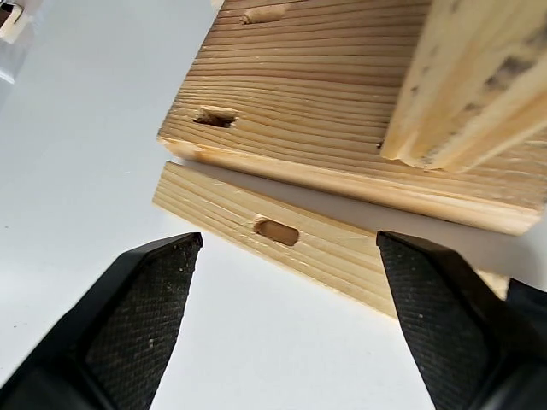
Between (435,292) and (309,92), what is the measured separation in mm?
121

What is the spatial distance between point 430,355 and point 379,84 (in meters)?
0.119

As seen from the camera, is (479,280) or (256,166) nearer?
(479,280)

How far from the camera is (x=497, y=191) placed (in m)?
0.097

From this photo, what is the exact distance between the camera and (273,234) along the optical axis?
145 mm

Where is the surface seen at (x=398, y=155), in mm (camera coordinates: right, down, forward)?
(50, -28, 110)

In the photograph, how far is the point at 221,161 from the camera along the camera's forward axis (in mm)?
174

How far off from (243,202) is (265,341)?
0.081 metres

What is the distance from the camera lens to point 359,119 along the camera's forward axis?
0.126 metres

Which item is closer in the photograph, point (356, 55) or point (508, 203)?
point (508, 203)

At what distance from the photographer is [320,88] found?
0.140 meters

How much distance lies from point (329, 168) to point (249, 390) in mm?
126

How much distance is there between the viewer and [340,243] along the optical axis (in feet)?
0.418

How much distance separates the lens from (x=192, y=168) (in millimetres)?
199

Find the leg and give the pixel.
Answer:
[488, 77]

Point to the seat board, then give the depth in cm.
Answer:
(299, 86), 14.7 cm

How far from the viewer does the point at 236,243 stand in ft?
0.499

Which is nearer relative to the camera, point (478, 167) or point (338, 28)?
point (478, 167)

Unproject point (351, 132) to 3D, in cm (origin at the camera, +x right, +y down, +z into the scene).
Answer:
(3.4, -4.3, 12.6)
